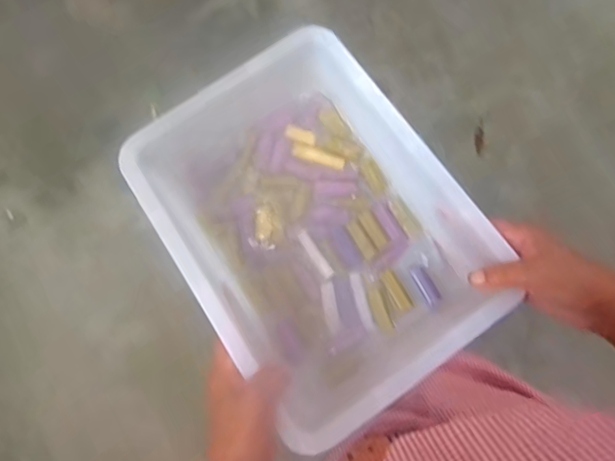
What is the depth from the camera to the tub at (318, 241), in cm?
47.6
